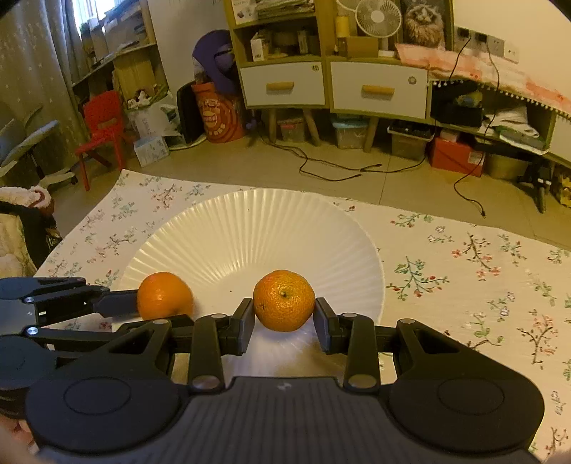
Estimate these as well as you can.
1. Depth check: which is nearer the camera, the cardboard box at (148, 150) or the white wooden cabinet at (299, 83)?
When the cardboard box at (148, 150) and the white wooden cabinet at (299, 83) are compared by distance to the camera, the closer is the white wooden cabinet.
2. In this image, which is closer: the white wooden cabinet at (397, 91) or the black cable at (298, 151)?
Between the white wooden cabinet at (397, 91) and the black cable at (298, 151), the one closer to the camera is the white wooden cabinet.
